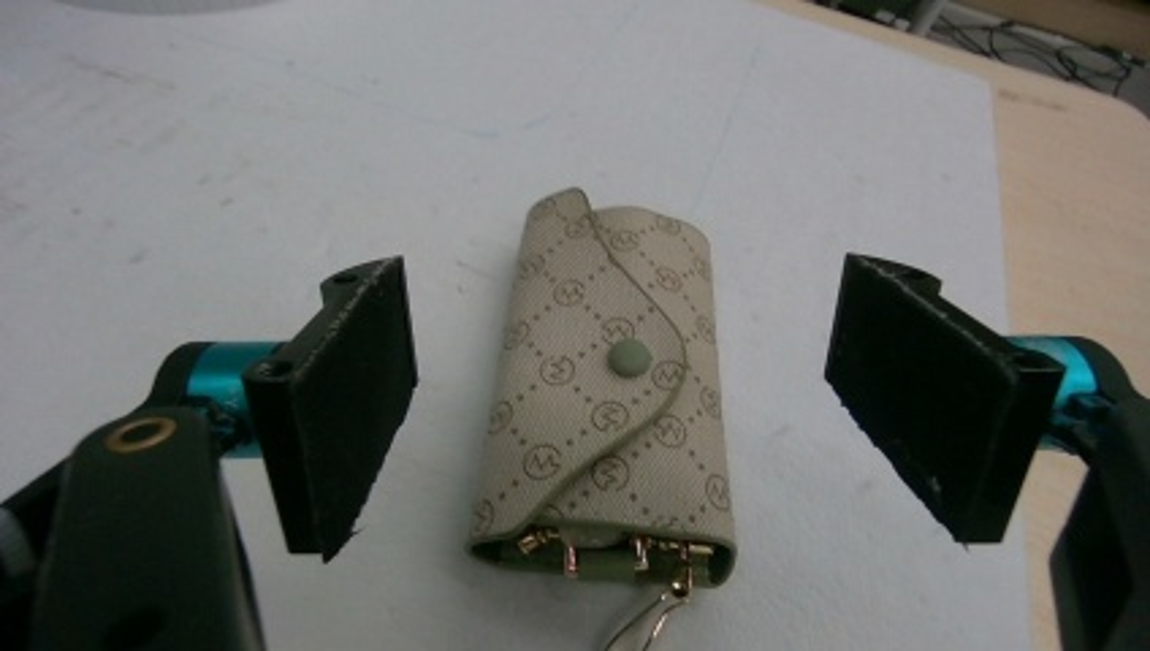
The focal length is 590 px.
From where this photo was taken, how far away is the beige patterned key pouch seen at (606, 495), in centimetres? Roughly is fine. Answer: 13 cm
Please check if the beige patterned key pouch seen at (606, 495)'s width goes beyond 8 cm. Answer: no
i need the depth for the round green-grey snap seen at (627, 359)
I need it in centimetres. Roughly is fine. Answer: 14 cm
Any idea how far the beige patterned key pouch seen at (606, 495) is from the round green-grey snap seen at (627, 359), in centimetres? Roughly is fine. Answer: 3 cm
